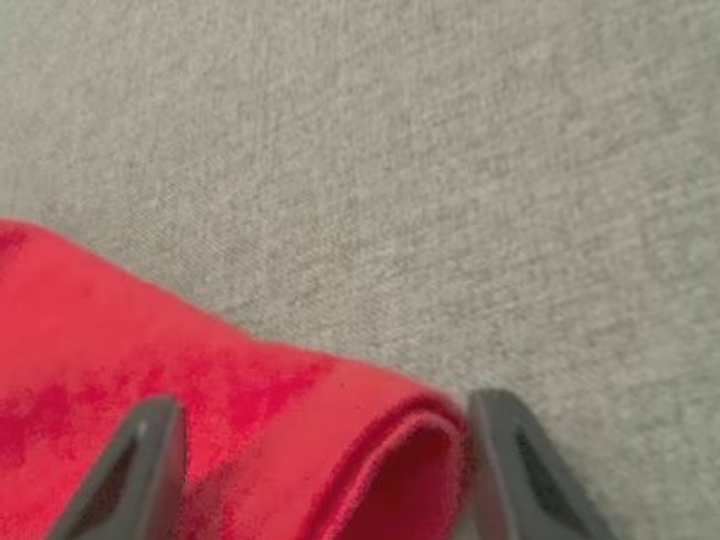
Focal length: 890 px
> I need to know if the point at (684, 114) is closer than 20 centimetres to the camera. (Y/N)
Y.
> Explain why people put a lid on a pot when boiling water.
A lid traps heat and steam, so the water boils faster.
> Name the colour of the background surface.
The background surface is a greyish beige.
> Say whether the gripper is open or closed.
The gripper is open, with its two fingers apart.
> Is the point at (324, 481) in excess of 6 centimetres from the lens? (Y/N)
Y.
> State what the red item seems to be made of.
Soft fabric
> whether the rolled red hem at (333, 499) is farther from the viewer than the point at (396, 260)
(Y/N)
N.
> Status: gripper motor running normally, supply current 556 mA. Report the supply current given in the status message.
The supply current is 556 mA.
